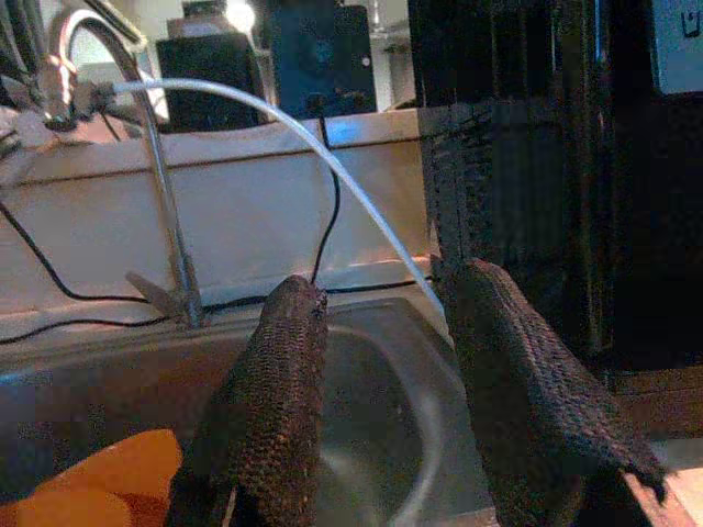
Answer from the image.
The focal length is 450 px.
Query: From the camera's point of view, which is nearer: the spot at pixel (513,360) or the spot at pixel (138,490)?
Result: the spot at pixel (513,360)
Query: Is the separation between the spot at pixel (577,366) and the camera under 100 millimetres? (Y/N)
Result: Y
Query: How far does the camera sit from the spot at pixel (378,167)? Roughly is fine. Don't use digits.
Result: five hundred sixty-five millimetres
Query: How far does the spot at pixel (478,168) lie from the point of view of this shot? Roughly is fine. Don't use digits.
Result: three hundred forty-nine millimetres
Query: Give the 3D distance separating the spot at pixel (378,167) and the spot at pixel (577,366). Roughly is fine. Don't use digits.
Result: five hundred seventeen millimetres
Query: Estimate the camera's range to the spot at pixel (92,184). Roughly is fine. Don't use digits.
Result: five hundred forty-one millimetres
